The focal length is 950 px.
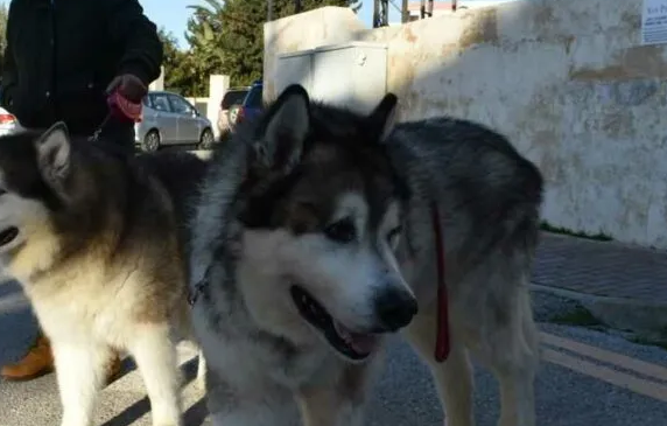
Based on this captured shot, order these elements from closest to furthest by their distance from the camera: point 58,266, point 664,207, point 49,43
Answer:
point 58,266, point 49,43, point 664,207

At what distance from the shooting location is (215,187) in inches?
115

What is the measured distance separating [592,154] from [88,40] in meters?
6.33

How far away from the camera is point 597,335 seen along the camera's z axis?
6.27 m

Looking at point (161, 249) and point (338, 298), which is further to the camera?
point (161, 249)

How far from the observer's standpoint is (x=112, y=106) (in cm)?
474

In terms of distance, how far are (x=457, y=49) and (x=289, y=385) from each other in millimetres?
9191

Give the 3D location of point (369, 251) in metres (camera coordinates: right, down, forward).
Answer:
(0.10, 0.11, 2.61)

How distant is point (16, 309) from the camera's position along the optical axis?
6.46 metres

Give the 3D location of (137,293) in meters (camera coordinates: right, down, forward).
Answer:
(-0.83, 0.34, 3.95)

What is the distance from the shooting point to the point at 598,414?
4551 mm

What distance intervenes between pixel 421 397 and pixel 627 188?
17.7 feet

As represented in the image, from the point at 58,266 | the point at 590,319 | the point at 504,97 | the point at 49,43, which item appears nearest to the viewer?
the point at 58,266

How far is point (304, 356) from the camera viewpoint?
278cm

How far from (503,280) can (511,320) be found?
16cm

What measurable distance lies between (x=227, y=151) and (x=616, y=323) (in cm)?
435

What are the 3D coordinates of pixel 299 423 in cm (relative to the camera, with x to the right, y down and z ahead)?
(-15, 94, 422)

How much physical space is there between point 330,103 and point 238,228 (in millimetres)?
744

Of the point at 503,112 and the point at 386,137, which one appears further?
the point at 503,112

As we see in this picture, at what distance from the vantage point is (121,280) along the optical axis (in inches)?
156

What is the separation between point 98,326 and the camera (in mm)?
3885

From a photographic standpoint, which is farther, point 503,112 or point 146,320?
point 503,112

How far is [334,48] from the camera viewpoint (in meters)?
13.2
